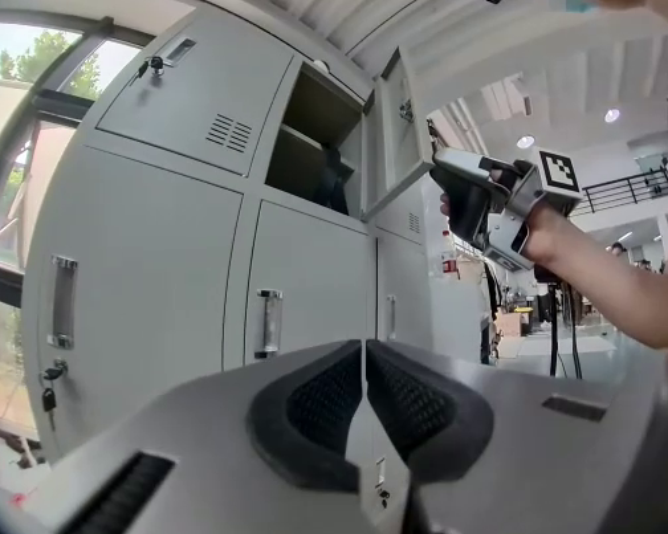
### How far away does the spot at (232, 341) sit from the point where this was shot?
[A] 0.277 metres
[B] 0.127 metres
A

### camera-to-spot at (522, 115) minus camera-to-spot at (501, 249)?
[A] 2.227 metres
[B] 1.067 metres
A

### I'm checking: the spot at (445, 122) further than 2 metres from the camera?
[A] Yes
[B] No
A

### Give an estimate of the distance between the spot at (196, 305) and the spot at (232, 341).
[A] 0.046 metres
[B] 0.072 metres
B

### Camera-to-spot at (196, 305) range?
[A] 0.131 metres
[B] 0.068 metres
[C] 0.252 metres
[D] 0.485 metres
C

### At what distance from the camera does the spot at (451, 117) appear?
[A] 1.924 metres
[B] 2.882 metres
B

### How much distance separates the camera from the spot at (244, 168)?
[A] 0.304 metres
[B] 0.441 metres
A

